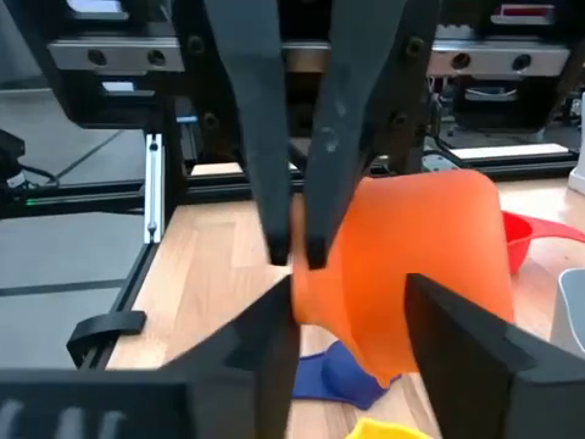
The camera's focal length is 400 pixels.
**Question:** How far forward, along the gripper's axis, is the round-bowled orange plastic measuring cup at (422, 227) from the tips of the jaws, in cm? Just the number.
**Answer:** 0.6

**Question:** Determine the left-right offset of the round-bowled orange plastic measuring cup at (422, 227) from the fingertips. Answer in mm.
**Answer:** right: 19

